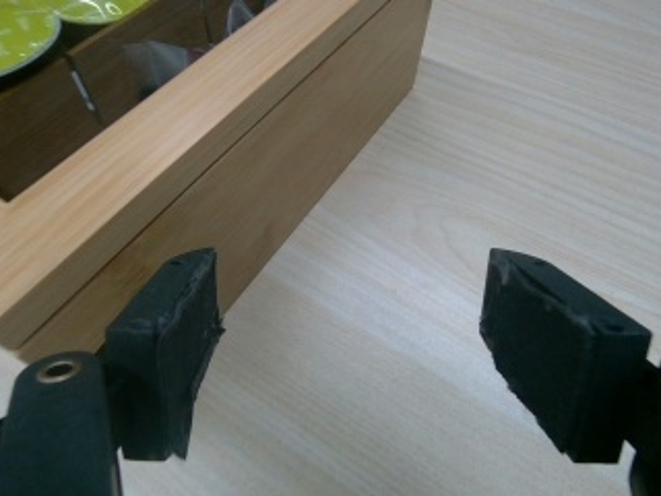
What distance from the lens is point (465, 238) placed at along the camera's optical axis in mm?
209

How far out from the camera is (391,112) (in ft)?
0.838

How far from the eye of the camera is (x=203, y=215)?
0.444 feet

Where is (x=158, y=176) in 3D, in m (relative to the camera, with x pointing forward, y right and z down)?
(0.110, -0.043, -0.018)

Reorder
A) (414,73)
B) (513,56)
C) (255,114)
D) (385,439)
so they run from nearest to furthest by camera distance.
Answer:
1. (255,114)
2. (385,439)
3. (414,73)
4. (513,56)

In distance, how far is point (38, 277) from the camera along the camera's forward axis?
3.63 inches

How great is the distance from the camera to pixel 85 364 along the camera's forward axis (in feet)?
0.203

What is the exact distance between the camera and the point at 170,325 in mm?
68

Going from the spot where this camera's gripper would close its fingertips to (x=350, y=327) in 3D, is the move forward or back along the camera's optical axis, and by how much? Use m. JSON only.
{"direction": "forward", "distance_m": 0.070}

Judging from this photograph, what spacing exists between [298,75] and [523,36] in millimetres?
227

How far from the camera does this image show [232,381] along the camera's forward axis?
6.61 inches

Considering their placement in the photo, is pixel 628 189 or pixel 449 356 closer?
pixel 449 356

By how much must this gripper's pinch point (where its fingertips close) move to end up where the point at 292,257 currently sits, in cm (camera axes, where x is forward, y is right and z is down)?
(8.7, -2.1, -0.2)

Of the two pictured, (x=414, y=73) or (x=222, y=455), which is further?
(x=414, y=73)

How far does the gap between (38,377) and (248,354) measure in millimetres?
118

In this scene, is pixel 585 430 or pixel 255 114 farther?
pixel 255 114

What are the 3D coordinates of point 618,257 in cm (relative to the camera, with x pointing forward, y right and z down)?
(20.5, 12.9, 0.4)

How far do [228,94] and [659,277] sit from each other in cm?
19.6

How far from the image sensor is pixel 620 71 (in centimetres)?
28.5

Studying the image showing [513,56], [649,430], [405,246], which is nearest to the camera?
[649,430]

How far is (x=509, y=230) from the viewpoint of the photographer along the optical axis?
0.696 ft

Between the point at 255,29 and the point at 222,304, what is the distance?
10.1 cm

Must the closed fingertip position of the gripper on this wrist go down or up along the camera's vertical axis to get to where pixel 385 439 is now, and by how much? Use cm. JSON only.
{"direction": "down", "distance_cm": 6.1}

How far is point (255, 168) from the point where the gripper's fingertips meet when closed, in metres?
0.058

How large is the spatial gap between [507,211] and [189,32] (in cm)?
16.9

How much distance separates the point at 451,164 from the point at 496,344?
16.0 centimetres

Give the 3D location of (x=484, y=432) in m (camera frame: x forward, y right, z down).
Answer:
(0.161, 0.054, 0.066)
